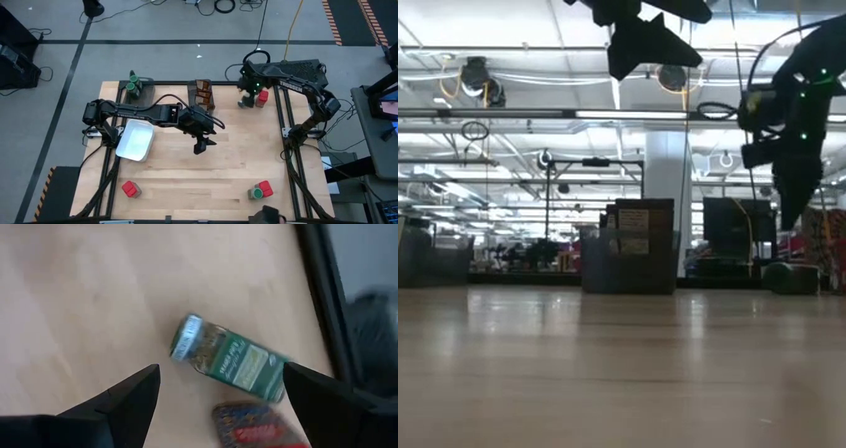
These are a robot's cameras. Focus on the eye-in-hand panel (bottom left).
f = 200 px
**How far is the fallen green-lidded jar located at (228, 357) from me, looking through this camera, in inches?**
6.2

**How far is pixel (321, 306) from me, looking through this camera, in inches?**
7.9

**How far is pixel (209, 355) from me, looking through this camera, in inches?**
6.3

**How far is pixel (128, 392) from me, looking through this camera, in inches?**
2.8

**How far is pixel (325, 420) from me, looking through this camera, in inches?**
2.8

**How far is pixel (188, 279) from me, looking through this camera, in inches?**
7.5

